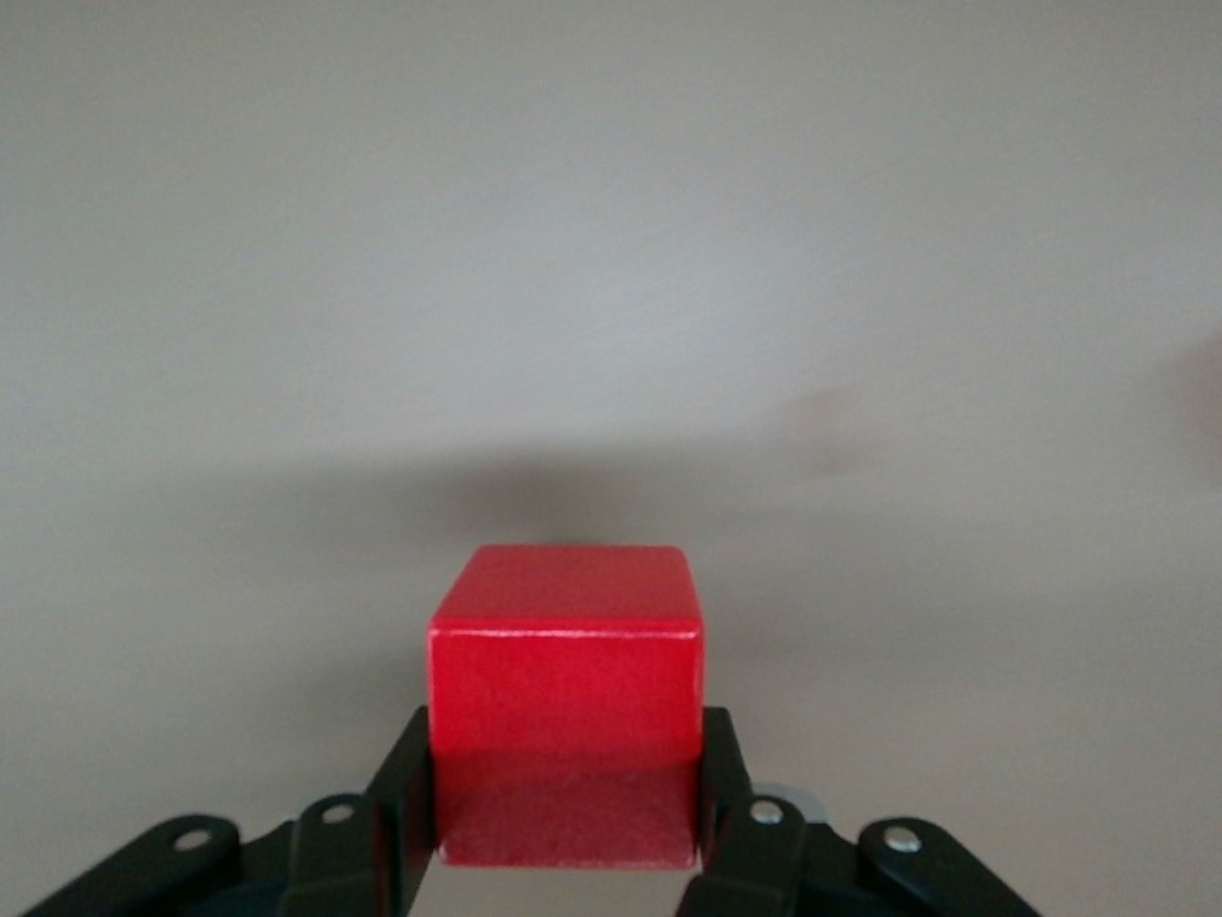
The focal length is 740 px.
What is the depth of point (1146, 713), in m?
0.261
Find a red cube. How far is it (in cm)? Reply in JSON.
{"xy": [566, 650], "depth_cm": 13.5}
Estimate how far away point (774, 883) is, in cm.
9.5
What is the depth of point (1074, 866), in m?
0.264
